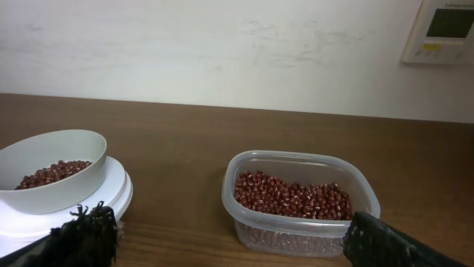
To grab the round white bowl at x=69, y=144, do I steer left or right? Left for the round white bowl at x=69, y=144.
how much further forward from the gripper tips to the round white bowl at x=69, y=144 The round white bowl at x=69, y=144 is 21.5 cm ahead.
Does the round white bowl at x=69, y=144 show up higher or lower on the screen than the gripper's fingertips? The round white bowl at x=69, y=144 is higher in the photo.
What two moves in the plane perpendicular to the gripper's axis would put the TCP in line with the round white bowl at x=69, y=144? It's 22.6 cm left and 7.8 cm down in the gripper's frame.
